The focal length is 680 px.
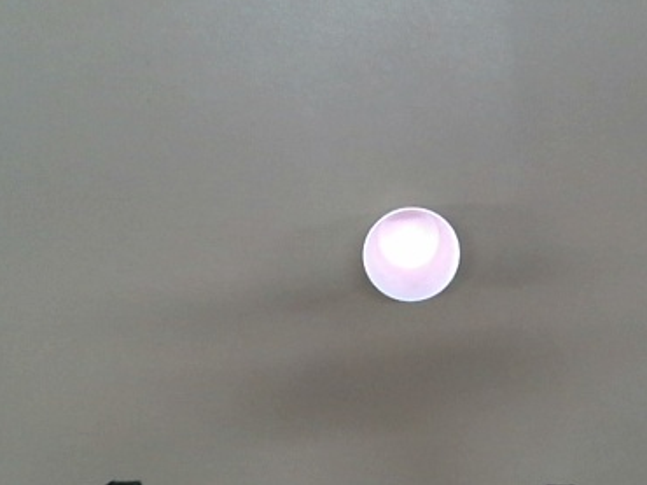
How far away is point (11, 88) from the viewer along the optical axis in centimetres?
62.0

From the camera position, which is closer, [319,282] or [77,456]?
[319,282]

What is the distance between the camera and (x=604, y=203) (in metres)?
0.593

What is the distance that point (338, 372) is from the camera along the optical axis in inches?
25.50

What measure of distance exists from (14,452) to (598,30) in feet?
2.221

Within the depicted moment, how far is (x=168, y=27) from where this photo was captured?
1.957 feet

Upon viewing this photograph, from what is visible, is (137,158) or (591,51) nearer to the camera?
(591,51)

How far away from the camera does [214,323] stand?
0.648 metres

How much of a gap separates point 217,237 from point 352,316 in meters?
0.143

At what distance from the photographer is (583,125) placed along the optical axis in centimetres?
58.1

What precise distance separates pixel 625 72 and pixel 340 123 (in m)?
0.254

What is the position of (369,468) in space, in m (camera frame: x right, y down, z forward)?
(0.046, 0.222, 0.665)

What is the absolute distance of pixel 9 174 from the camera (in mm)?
636

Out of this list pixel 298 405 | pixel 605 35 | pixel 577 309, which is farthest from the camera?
pixel 298 405

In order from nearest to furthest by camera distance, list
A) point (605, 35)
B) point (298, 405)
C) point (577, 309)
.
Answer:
point (605, 35)
point (577, 309)
point (298, 405)

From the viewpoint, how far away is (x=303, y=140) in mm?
606

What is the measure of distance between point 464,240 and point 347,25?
21.6cm

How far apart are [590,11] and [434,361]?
13.53 inches

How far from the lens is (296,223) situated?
24.49 inches

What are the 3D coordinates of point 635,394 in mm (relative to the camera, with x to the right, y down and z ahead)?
(301, 147, 627)

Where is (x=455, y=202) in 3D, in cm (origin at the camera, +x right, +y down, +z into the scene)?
(12.0, -3.6, 60.5)

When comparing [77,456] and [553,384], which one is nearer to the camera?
[553,384]

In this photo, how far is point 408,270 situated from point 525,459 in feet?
0.747
